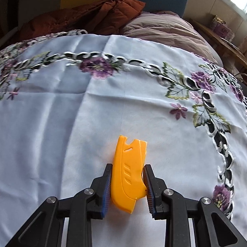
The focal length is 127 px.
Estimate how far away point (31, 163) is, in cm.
11.0
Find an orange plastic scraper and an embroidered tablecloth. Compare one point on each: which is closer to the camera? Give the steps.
Orange plastic scraper: at (129, 171), depth ~ 10.3 cm
Embroidered tablecloth: at (46, 134), depth ~ 12.7 cm
Compare the depths: 10.3 < 12.7
Closer: orange plastic scraper
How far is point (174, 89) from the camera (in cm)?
18.8
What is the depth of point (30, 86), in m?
0.15
